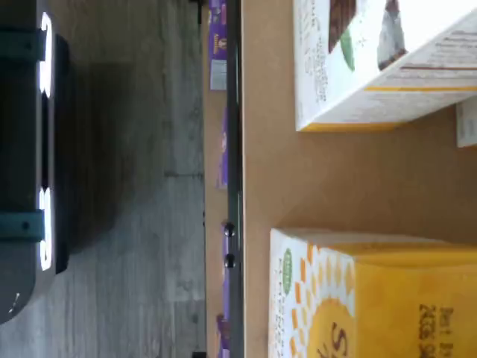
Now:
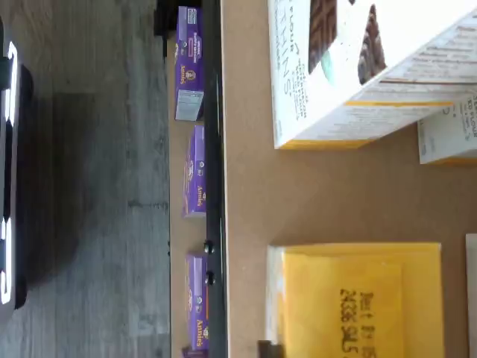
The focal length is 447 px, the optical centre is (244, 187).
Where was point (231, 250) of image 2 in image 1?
[248, 238]
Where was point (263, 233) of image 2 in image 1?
[282, 220]
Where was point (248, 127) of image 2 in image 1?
[268, 107]
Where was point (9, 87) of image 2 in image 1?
[43, 59]
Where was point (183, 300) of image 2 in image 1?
[218, 269]
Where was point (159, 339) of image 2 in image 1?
[195, 305]
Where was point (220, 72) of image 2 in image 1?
[240, 48]
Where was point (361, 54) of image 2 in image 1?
[381, 36]
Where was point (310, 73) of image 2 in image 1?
[330, 52]
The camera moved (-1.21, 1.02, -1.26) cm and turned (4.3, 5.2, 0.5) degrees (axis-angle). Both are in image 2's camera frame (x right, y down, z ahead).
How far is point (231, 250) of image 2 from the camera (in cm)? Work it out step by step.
Same point in image 1: (248, 238)
Lens distortion: small
Corrected for the turn = (248, 238) rotated by (-4.3, -5.2, -0.5) degrees = (208, 273)
Parallax in x = 208 − 231 = -23 px
Pixels from centre = 208 − 244 = -36 px
Depth = (focal length × move right − pixels from centre × move ahead) ÷ parallax = (447 × (-1.21) − (-36) × (-1.26)) ÷ (-23) = (-540.87 − 45.36) ÷ (-23) = -586.23 ÷ (-23) = 25.5 cm
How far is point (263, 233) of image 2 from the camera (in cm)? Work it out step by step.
Same point in image 1: (282, 220)
Lens distortion: small
Corrected for the turn = (282, 220) rotated by (-4.3, -5.2, -0.5) degrees = (242, 254)
Parallax in x = 242 − 263 = -21 px
Pixels from centre = 242 − 244 = -2 px
Depth = (focal length × move right − pixels from centre × move ahead) ÷ parallax = (447 × (-1.21) − (-2) × (-1.26)) ÷ (-21) = (-540.87 − 2.52) ÷ (-21) = -543.39 ÷ (-21) = 25.9 cm
